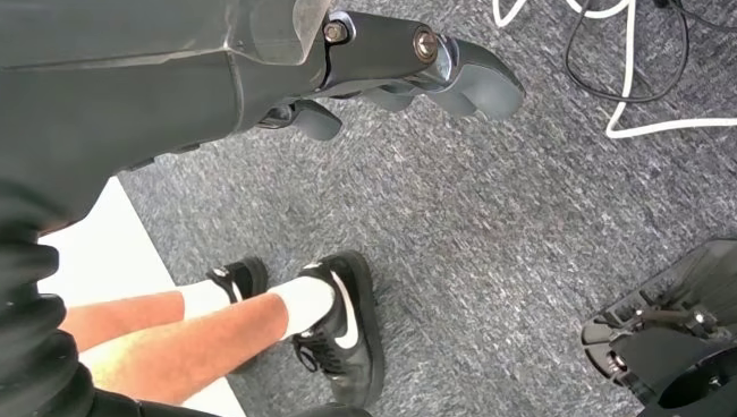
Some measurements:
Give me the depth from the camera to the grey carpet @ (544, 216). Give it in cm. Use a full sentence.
The grey carpet @ (544, 216) lies at roughly 63.7 centimeters from the camera.

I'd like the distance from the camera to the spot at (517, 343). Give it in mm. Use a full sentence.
Seen from the camera, the spot at (517, 343) lies at a depth of 688 millimeters.

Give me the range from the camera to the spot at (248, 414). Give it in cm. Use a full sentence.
In camera coordinates, the spot at (248, 414) has a depth of 116.0 centimeters.

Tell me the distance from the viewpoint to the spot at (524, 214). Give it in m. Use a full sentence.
Looking through the camera, the spot at (524, 214) is about 0.655 meters away.

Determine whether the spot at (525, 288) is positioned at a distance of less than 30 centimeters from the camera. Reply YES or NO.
NO.

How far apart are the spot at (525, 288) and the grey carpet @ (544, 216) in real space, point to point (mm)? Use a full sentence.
A straight line from the spot at (525, 288) to the grey carpet @ (544, 216) would be 105 millimeters long.

